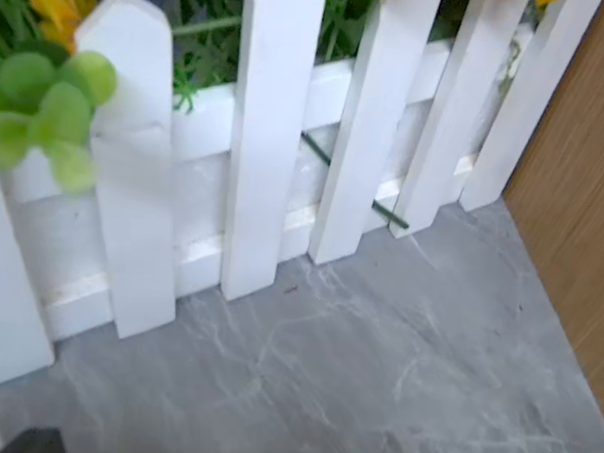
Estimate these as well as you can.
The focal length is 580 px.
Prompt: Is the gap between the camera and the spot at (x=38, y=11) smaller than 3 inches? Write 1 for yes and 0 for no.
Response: 0

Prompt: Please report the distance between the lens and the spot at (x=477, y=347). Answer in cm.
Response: 20.9

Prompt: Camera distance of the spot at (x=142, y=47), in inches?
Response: 4.5

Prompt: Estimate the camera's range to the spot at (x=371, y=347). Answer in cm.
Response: 20.5

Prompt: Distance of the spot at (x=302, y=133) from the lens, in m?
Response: 0.171

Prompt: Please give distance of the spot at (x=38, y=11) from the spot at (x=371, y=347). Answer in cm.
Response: 14.2

